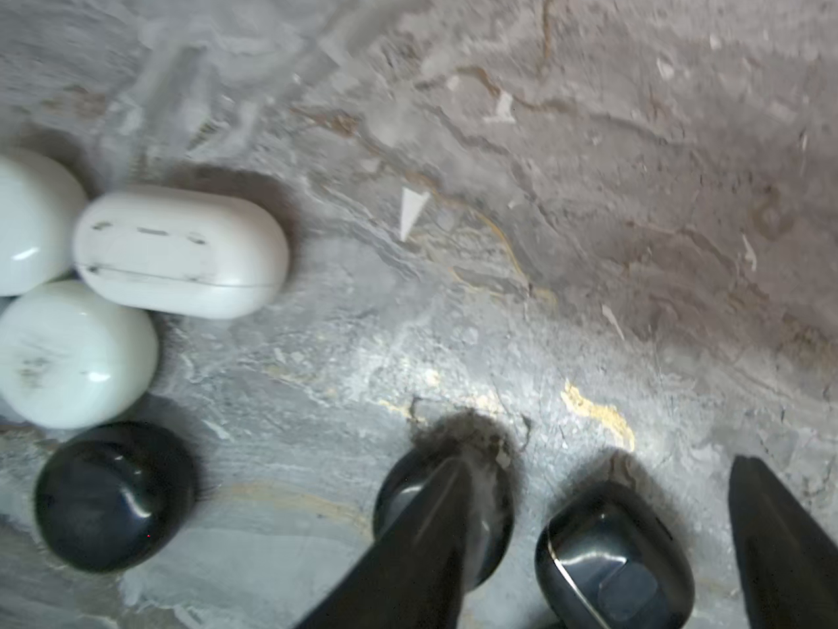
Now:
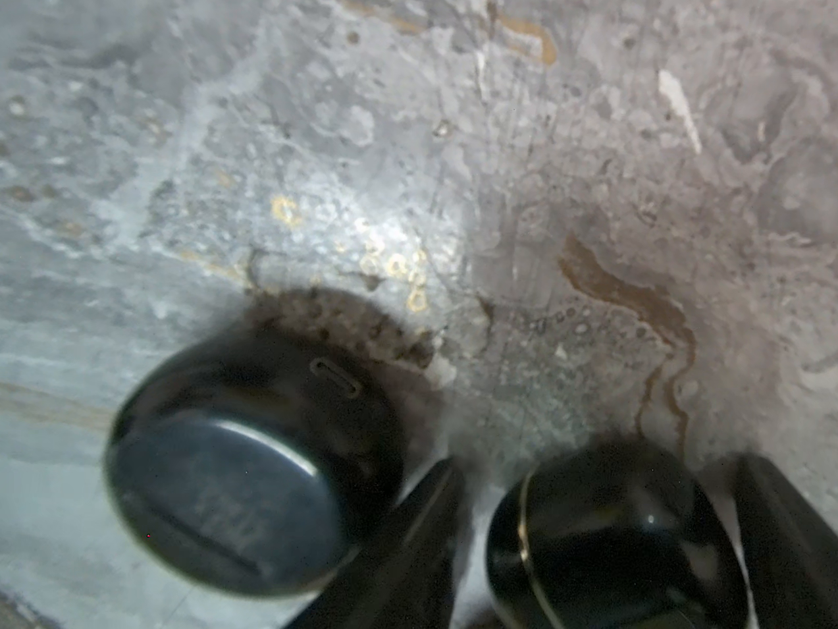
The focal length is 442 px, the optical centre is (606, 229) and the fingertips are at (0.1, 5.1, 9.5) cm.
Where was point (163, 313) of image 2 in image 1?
[363, 435]
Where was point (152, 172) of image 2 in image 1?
[374, 362]
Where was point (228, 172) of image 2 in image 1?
[409, 361]
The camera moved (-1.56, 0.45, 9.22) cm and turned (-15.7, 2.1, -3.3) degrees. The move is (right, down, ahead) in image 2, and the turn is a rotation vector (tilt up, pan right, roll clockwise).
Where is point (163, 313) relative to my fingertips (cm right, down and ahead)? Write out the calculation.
In image 1: (363, 435)
Lens distortion: small
Corrected for the turn = (363, 435) rotated by (15.7, -2.1, 3.3) degrees = (354, 291)
Parallax in x = 354 − 163 = 191 px
Pixels from centre = 354 − 606 = -252 px
Depth = (focal length × move right − pixels from centre × move ahead) / parallax = (442 × (-1.56) − (-252) × 9.22) / 191 = (-689.52 − (-2323.44)) / 191 = 1633.92 / 191 = 8.6 cm
Right of the camera = (x − centre x) × depth / focal length = (163 − 606) × 8.6 / 442 = -8.6 cm
Down from the camera = (y − centre y) × depth / focal length = (313 − 229) × 8.6 / 442 = 1.6 cm
From the fingertips = (right, down, depth) − fingertips = (-8.6, 1.6, 8.6) − (0.1, 5.1, 9.5) = (-8.7, -3.5, -0.9) cm
Between the fingers? no
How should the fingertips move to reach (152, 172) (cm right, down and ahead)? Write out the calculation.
In image 1: (374, 362)
Lens distortion: small
Corrected for the turn = (374, 362) rotated by (15.7, -2.1, 3.3) degrees = (359, 225)
Parallax in x = 359 − 152 = 207 px
Pixels from centre = 359 − 606 = -247 px
Depth = (focal length × move right − pixels from centre × move ahead) / parallax = (442 × (-1.56) − (-247) × 9.22) / 207 = (-689.52 − (-2277.34)) / 207 = 1587.82 / 207 = 7.7 cm
Right of the camera = (x − centre x) × depth / focal length = (152 − 606) × 7.7 / 442 = -7.9 cm
Down from the camera = (y − centre y) × depth / focal length = (172 − 229) × 7.7 / 442 = -1.0 cm
From the fingertips = (right, down, depth) − fingertips = (-7.9, -1.0, 7.7) − (0.1, 5.1, 9.5) = (-8.0, -6.1, -1.8) cm
Between the fingers? no
